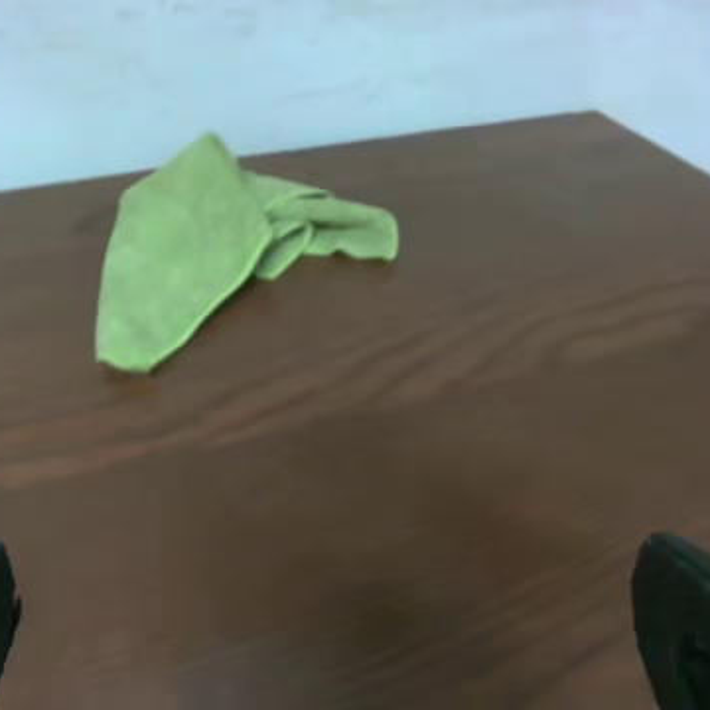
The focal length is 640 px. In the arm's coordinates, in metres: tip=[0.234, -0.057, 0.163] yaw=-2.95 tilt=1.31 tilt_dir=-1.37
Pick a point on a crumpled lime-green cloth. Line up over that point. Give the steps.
Crumpled lime-green cloth: at (190, 249)
Where the gripper would land: below the image
Error right in the image ≈ -0.093 m
Error up in the image ≈ 0.337 m
Image right, in the arm's axes = (cos(yaw), sin(yaw)) = (cos(-2.95), sin(-2.95)) = (-0.982, -0.190)
Image up, in the arm's axes = (-sin(yaw), cos(yaw)) = (0.190, -0.982)
Move = error right × image right + error up × image up = -0.093 × (-0.982, -0.190) + 0.337 × (0.190, -0.982) = (0.155, -0.313) m
Target = tip + move = (0.234, -0.057) + (0.155, -0.313) = (0.389, -0.370) m
Length of the move = √(0.155² + (-0.313)²) = 0.349 m
Lined up to begin with (within 0.02 m)? 0.349 ≥ 0.02, so no
